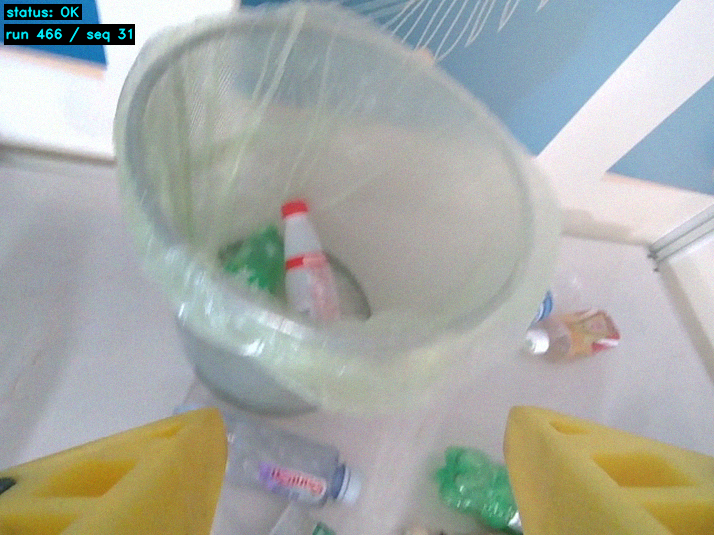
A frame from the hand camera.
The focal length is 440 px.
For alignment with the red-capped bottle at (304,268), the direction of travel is left.
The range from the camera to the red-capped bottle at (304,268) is 45cm.
